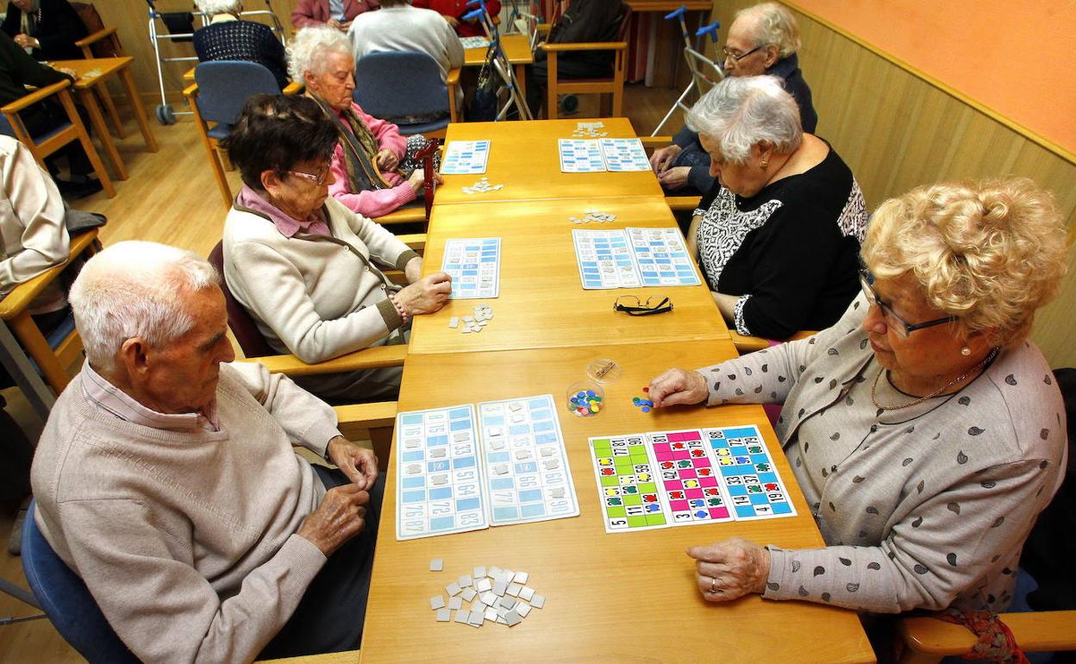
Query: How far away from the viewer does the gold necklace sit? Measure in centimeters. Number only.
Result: 96.7
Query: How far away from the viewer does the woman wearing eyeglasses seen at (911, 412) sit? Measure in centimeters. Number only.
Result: 98.4
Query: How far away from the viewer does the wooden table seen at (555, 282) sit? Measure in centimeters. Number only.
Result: 151.5
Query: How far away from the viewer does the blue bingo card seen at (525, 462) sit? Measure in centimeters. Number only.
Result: 109.6
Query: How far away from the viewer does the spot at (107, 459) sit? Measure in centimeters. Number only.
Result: 89.0
